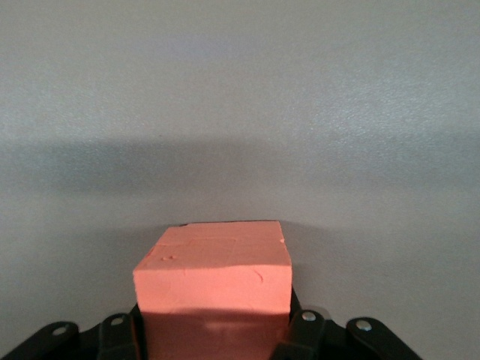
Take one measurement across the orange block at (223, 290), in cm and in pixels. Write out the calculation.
Physical span ≈ 5.9 cm
Edge pixels: (136, 290), (290, 290)
Span in the image = 290 − 136 = 154 px
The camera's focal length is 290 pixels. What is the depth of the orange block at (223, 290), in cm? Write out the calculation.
Depth = focal length × physical span / span in the image = 290 × 5.9 / 154 = 11.1 cm
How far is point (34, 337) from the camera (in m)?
0.100
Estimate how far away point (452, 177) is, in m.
0.159
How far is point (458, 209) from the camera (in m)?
0.162
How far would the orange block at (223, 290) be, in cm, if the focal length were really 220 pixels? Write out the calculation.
Depth = focal length × physical span / span in the image = 220 × 5.9 / 154 = 8.4 cm
